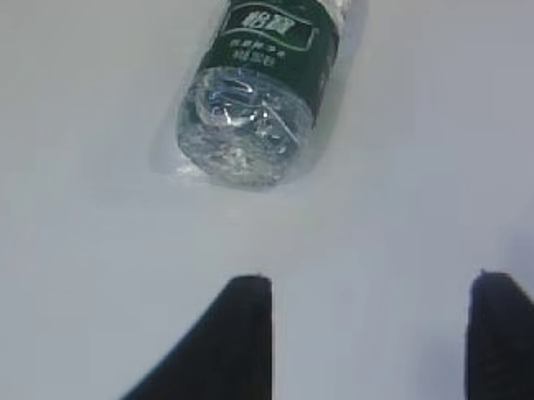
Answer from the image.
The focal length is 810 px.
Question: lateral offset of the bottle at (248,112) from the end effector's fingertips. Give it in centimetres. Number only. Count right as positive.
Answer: -5.1

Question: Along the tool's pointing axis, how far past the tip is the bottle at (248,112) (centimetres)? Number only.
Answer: 23.6

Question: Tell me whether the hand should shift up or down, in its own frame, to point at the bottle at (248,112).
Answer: down

